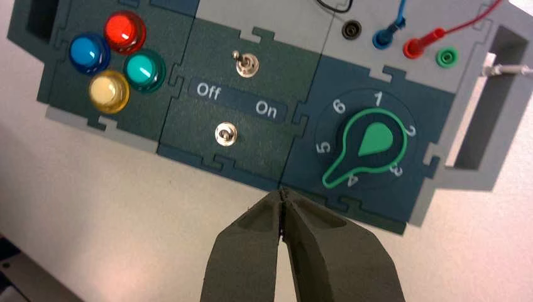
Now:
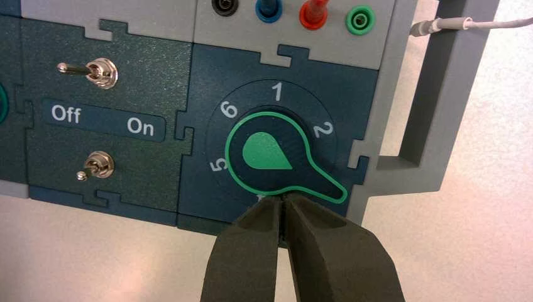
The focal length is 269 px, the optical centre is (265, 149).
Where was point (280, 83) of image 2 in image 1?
[381, 93]
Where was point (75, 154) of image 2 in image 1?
[207, 123]
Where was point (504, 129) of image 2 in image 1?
[529, 165]
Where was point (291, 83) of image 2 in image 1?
[390, 94]
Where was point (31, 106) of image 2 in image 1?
[181, 81]
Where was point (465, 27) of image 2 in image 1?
[523, 72]
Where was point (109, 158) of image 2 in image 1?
[235, 130]
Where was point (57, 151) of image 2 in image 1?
[192, 119]
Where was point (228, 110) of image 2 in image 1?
[338, 107]
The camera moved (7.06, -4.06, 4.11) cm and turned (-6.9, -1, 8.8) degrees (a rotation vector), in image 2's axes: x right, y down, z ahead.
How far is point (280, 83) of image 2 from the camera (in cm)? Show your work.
Same point in image 1: (381, 93)
Lens distortion: small
Corrected for the turn = (381, 93) rotated by (6.9, 1, -8.8) degrees = (378, 39)
Shift in x = 378 - 280 = 98 px
Pixels from centre = 378 - 265 = 113 px
Depth = (focal length · move right - pixels from centre · move ahead) / shift = (269 · 7.06 - 113 · 4.11) / 98 = (1899.14 - 464.43) / 98 = 1434.71 / 98 = 14.6 cm
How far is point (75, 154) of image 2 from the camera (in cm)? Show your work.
Same point in image 1: (207, 123)
Lens distortion: small
Corrected for the turn = (207, 123) rotated by (6.9, 1, -8.8) degrees = (205, 99)
Shift in x = 205 - 75 = 130 px
Pixels from centre = 205 - 265 = -60 px
Depth = (focal length · move right - pixels from centre · move ahead) / shift = (269 · 7.06 - (-60) · 4.11) / 130 = (1899.14 - (-246.6)) / 130 = 2145.74 / 130 = 16.5 cm
